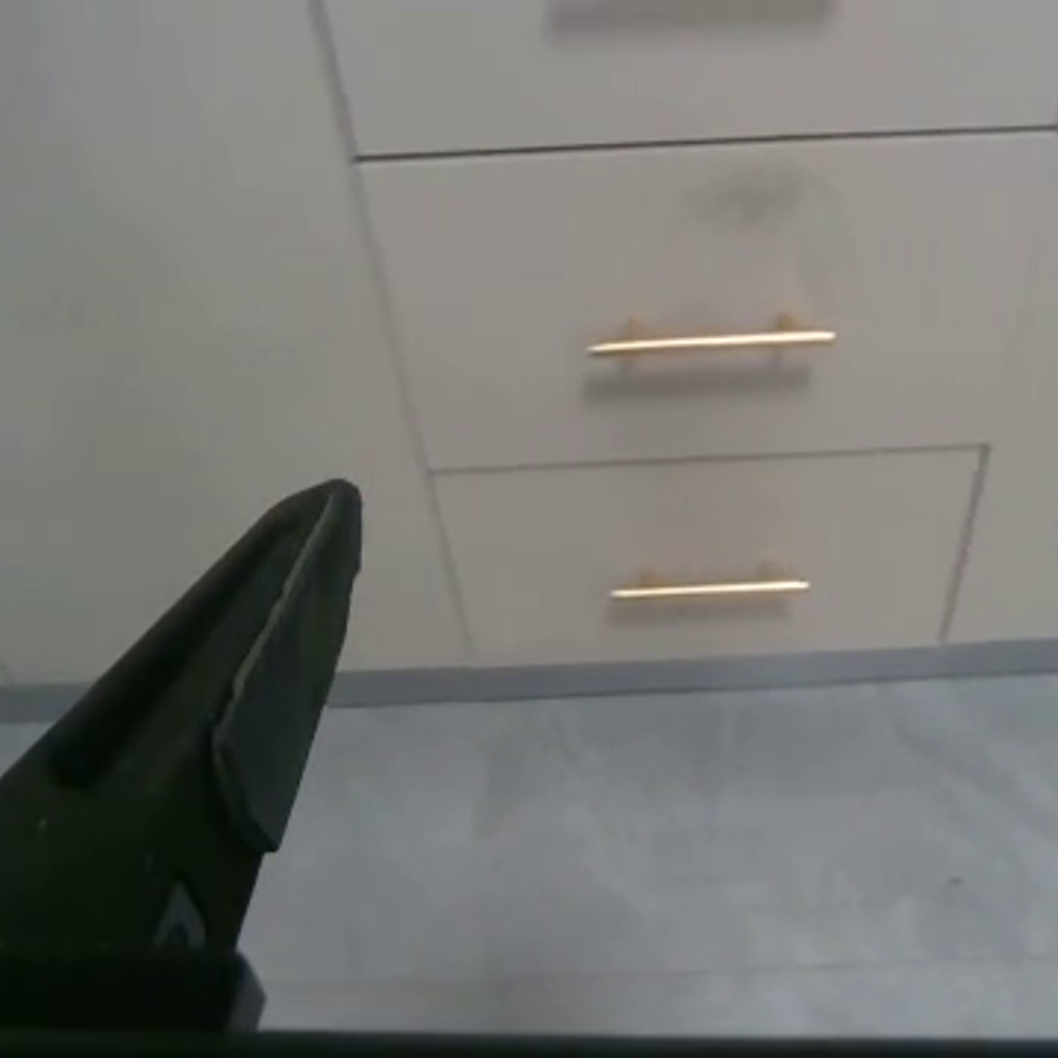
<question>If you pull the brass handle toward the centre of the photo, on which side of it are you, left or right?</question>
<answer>left</answer>
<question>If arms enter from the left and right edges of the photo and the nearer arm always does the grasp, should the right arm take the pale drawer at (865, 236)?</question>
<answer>yes</answer>
